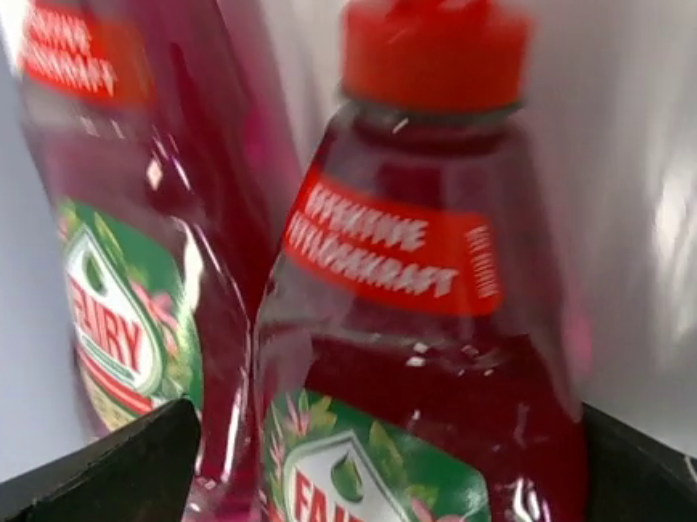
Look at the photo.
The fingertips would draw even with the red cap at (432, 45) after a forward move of 1.2 cm.
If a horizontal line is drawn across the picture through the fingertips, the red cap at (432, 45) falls above it.
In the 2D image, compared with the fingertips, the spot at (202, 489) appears lower.
